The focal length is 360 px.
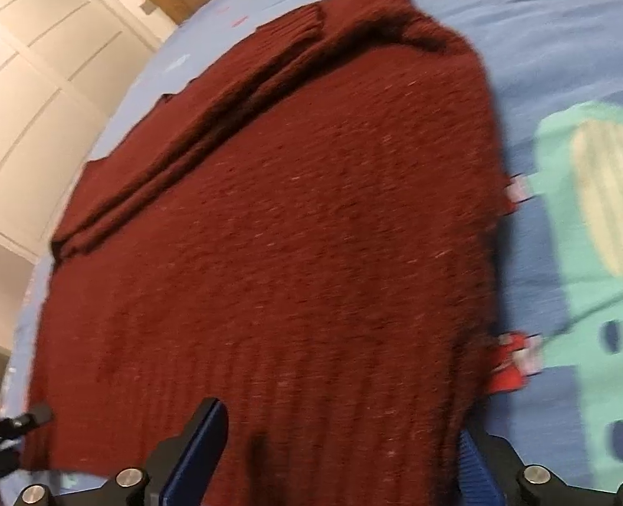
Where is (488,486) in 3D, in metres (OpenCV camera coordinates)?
(0.039, 0.051, 0.062)

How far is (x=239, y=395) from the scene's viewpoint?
136mm

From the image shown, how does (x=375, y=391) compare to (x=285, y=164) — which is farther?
(x=285, y=164)

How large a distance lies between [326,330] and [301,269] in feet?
0.099

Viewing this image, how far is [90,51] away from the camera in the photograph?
4.357 feet

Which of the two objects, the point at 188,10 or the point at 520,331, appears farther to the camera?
the point at 188,10

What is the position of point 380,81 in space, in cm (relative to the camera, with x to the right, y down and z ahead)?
(3.4, -9.1, 17.4)

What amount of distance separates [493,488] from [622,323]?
0.223ft

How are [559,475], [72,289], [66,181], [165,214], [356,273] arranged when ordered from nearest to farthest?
[559,475] < [356,273] < [165,214] < [72,289] < [66,181]

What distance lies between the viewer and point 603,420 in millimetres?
71

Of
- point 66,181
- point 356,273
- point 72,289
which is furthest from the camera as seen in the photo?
point 66,181

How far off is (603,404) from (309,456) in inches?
3.76

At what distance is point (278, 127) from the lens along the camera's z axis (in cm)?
21.3

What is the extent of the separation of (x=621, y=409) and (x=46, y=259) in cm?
76.8

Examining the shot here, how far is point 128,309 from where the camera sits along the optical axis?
223 mm

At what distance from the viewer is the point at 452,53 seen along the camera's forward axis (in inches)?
6.49

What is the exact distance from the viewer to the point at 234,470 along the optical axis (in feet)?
0.396

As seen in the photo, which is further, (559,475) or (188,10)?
(188,10)

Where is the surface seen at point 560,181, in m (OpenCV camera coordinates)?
(0.092, -0.030, 0.112)

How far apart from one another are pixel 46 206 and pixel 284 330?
1.347 metres

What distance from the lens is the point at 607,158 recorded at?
10.5 centimetres

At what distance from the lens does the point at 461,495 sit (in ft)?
0.276

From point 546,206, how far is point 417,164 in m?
0.053
